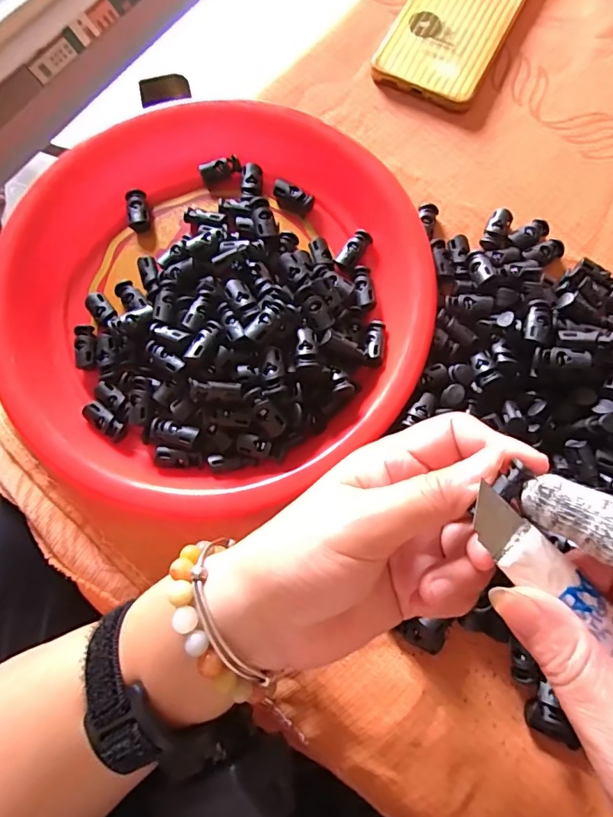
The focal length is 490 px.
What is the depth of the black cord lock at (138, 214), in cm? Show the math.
Endpoints: (137, 189), (140, 233)
Real span ≈ 3.0 cm
Span in the image = √((140 − 137)² + (233 − 189)²) = 44 px
Distance = focal length × real span / span in the image = 490 × 3.0 / 44 = 33.4 cm
